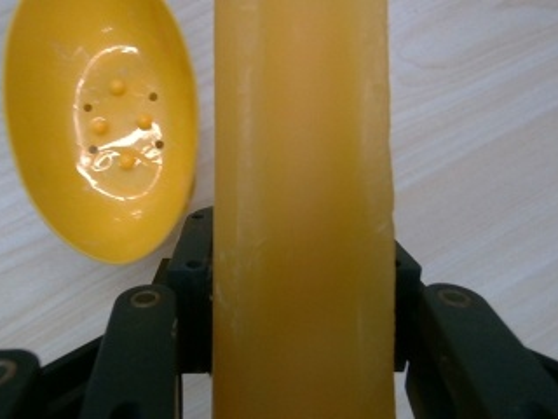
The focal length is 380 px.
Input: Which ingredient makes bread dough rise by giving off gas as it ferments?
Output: Yeast
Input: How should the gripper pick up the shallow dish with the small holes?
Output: Grip it gently by its rim, since its glossy surface could be slippery.
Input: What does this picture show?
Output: It shows a long yellow-orange bar between the black fingers of a gripper, with a shiny yellow oval dish beside it on a pale surface.
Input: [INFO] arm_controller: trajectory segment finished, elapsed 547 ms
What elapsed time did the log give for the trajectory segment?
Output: 547 ms
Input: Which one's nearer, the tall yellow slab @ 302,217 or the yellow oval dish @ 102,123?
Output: The tall yellow slab
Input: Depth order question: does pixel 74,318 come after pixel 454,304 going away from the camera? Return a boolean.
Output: True
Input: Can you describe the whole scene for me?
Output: A long, smooth, yellow-orange bar runs up the middle of the view, with black gripper parts on both sides of it near the bottom. A glossy yellow oval dish with small holes and raised bumps sits at the upper left. The surface underneath is pale with a faint wood-like grain.
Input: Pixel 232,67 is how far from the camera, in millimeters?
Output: 67 mm
